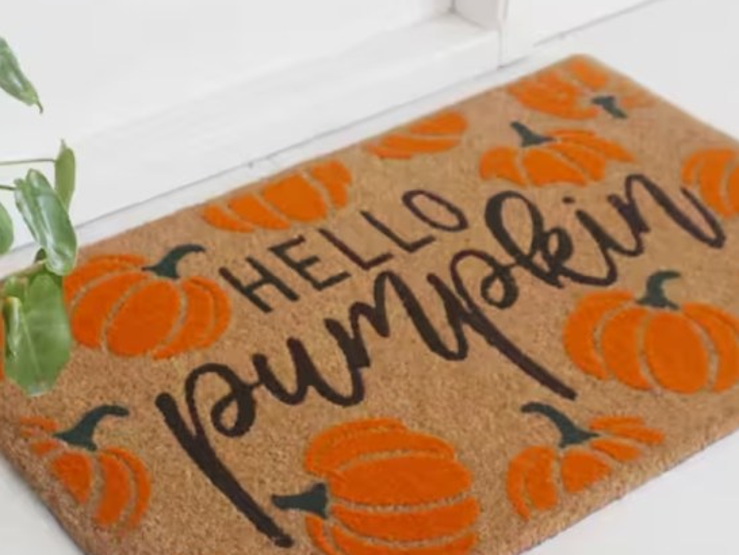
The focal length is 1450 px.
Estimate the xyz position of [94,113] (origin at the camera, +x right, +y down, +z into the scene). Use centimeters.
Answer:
(-32, -19, 167)

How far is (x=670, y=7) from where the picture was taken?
212cm

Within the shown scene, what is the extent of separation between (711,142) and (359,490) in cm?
74

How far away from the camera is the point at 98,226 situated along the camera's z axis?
5.42ft

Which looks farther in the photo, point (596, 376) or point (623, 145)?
point (623, 145)

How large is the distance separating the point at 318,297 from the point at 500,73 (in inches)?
21.8

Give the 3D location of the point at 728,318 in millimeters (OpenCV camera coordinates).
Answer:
(382, 44, 1537)

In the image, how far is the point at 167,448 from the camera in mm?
1364

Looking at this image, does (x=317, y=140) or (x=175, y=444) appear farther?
(x=317, y=140)

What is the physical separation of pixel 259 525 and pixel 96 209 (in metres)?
0.51

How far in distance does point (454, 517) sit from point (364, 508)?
8 centimetres

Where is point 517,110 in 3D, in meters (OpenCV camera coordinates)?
(0.19, -0.21, 1.86)

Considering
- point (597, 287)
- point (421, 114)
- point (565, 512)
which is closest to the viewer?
point (565, 512)

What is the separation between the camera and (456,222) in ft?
5.43

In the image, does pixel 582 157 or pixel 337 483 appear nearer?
pixel 337 483

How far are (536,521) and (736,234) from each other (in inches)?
20.4

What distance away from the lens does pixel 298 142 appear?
1.80m

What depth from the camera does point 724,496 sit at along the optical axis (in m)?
1.36

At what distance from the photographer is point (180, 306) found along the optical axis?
153 centimetres

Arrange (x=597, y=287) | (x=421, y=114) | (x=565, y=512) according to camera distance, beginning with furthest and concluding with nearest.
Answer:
1. (x=421, y=114)
2. (x=597, y=287)
3. (x=565, y=512)

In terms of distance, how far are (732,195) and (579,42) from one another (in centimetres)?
41

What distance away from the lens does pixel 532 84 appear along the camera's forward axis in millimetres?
1909

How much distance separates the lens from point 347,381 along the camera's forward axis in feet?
4.73
